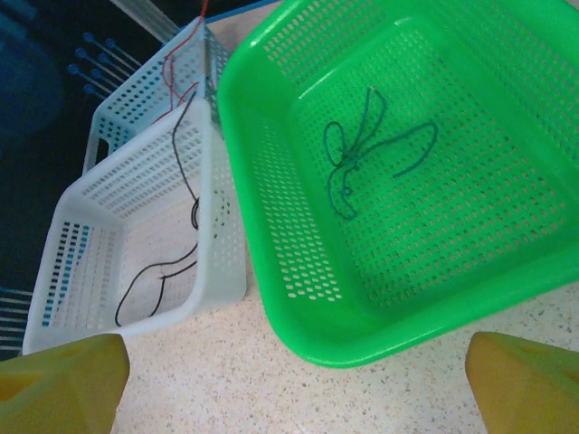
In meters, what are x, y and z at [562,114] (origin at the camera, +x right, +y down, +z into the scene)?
(0.187, -0.073, 0.241)

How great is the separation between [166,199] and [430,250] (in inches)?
15.98

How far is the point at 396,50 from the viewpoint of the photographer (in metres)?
0.396

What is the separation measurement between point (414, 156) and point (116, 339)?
0.313 m

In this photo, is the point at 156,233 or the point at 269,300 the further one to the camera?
the point at 156,233

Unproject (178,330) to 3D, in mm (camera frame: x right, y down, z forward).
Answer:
(-145, 143, 458)

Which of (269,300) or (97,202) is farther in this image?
(97,202)

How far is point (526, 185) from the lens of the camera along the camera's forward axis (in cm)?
27.6

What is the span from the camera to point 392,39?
405 millimetres

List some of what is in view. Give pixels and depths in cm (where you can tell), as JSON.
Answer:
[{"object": "green basket", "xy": [362, 348], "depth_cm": 21.7}, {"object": "dark green cable", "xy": [357, 154]}, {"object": "black cable", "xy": [164, 279]}]

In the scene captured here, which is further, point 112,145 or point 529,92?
point 112,145

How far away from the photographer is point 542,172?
27.2cm

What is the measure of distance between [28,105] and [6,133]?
0.211 feet

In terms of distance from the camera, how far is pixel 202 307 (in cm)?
35.3

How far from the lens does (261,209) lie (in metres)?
0.315

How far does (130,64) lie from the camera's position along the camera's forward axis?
77.3cm

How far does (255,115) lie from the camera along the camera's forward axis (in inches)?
16.26

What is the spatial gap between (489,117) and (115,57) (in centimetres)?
74.8
